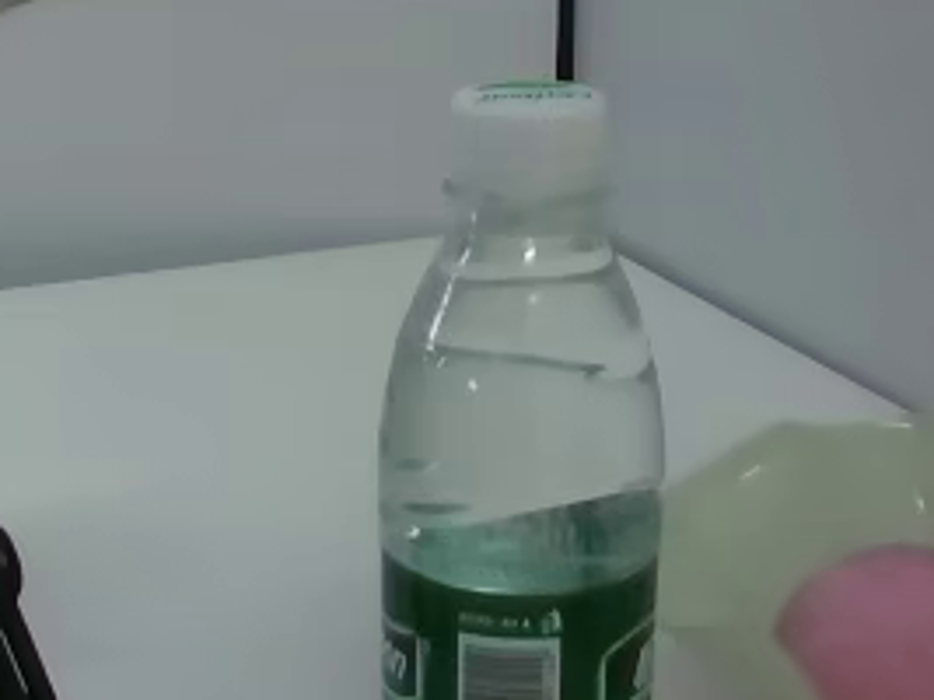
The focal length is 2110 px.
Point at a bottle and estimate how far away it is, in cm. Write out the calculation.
Pixel: (519, 453)
Edges: (383, 500), (659, 500)
Span in pixels = 659 - 383 = 276 px
Real span ≈ 5.7 cm
Distance = focal length · real span / span in pixels = 2110 · 5.7 / 276 = 43.6 cm
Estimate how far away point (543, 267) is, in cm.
41.9
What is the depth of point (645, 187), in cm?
92.8
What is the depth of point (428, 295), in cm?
43.4
